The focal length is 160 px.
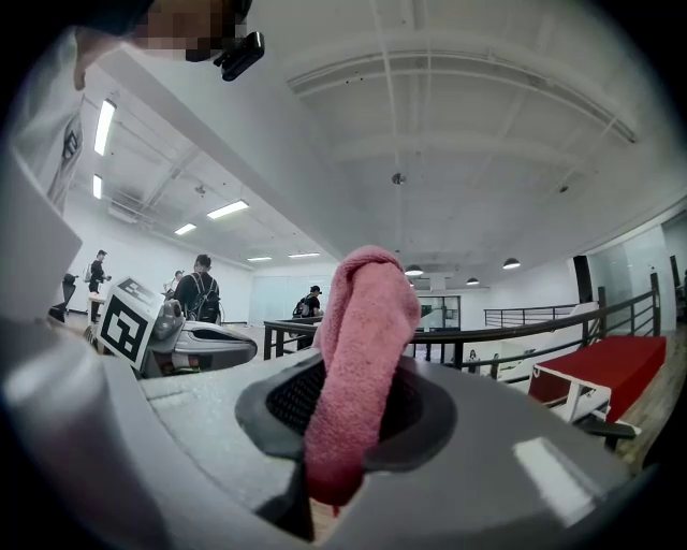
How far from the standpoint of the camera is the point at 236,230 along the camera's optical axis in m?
5.047

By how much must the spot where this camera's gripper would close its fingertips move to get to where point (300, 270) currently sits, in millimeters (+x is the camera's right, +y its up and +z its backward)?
(-1995, 35, -6397)

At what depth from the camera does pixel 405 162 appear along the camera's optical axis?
96.88 inches

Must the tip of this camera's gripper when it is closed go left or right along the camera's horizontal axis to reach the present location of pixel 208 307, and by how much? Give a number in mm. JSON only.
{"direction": "left", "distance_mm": 1205}

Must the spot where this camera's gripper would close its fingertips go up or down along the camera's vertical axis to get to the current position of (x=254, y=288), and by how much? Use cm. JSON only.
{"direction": "down", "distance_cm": 80.9}

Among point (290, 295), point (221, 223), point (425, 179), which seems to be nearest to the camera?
point (425, 179)

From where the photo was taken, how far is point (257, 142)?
101.5cm

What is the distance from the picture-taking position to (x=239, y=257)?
620.4 cm

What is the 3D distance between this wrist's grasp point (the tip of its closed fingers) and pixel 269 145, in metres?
1.712

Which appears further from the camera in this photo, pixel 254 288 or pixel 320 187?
pixel 254 288

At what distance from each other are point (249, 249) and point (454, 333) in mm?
7829

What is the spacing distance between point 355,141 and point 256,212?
132.33 inches

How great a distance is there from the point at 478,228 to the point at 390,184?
3313 mm

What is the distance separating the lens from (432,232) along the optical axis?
4704mm

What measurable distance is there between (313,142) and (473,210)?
400.7 centimetres

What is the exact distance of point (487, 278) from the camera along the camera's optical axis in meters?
6.305

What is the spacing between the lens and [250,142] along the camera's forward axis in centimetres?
95.1

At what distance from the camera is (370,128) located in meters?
1.839

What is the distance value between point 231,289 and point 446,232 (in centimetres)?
841.0

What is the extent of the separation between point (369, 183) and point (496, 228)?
4212 millimetres

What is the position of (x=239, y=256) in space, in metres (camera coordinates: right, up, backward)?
(-4.686, 0.582, -6.206)

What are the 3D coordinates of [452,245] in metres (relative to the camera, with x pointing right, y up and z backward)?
(3.774, 0.881, -5.272)

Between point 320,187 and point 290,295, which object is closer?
point 320,187

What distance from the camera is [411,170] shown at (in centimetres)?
261.3

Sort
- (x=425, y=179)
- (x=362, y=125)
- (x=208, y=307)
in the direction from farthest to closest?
(x=425, y=179) > (x=362, y=125) > (x=208, y=307)

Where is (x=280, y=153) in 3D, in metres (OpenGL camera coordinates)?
(-0.659, 1.132, -1.305)

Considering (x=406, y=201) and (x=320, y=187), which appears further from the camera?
(x=406, y=201)
